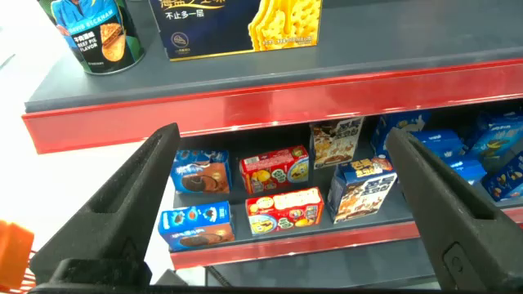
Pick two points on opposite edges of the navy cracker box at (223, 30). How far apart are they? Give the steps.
True span ≈ 17.4 cm
Opposite edges: (158, 30), (318, 30)
Span in pixels = 318 - 158 = 160 px
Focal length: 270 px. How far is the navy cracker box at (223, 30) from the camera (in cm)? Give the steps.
Distance from the camera = focal length × true span / span in pixels = 270 × 17.4 / 160 = 29.4 cm
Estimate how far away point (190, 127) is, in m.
0.276
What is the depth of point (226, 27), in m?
0.282
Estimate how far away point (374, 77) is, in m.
0.273
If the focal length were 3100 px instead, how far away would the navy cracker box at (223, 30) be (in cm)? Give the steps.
Distance from the camera = focal length × true span / span in pixels = 3100 × 17.4 / 160 = 337.1 cm
